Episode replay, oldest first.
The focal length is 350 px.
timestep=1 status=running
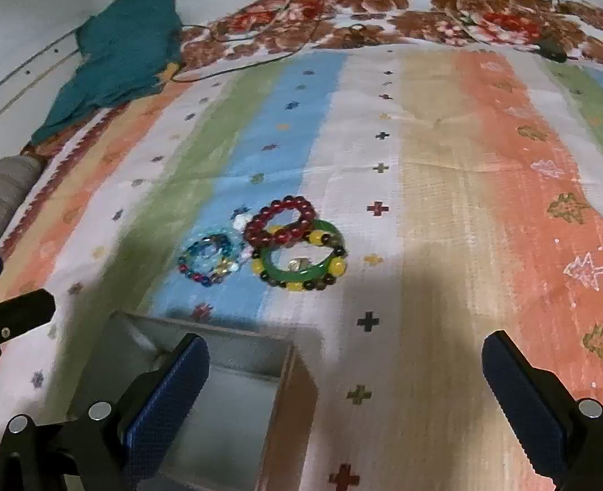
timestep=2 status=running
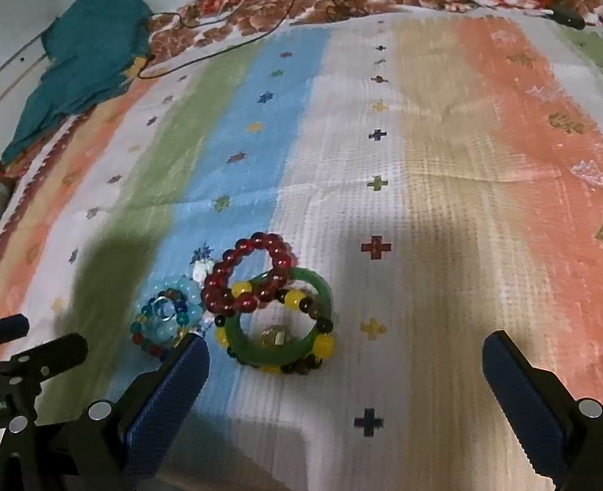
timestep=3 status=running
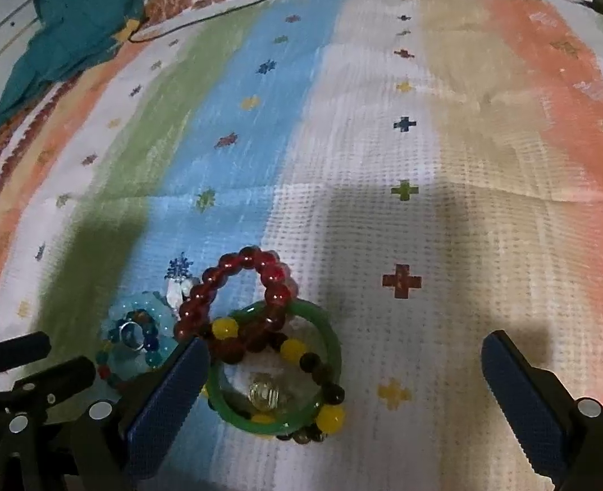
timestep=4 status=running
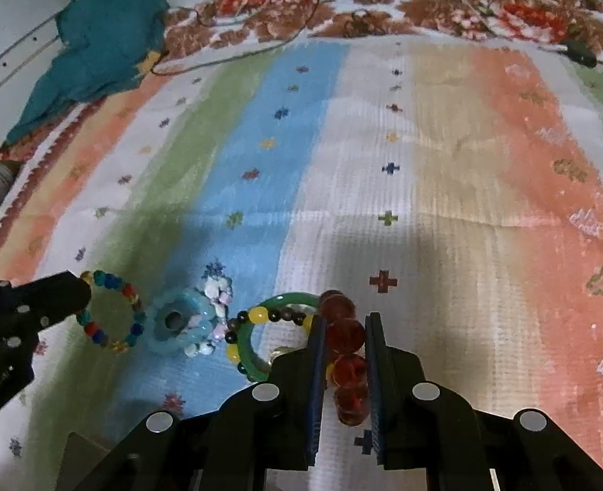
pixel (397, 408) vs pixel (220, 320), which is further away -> pixel (220, 320)
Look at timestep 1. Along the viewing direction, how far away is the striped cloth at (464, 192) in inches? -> 11.8
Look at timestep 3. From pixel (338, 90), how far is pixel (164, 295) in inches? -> 8.3
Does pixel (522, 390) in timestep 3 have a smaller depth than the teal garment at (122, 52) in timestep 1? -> yes
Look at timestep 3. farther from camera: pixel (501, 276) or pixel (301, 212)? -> pixel (301, 212)
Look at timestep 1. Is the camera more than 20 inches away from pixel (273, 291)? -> no
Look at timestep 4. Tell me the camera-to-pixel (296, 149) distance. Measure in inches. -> 14.3
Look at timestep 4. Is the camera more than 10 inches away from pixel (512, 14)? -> yes
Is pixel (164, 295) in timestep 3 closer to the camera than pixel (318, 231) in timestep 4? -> yes
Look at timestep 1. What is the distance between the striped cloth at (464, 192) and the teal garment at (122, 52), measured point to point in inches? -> 36.7
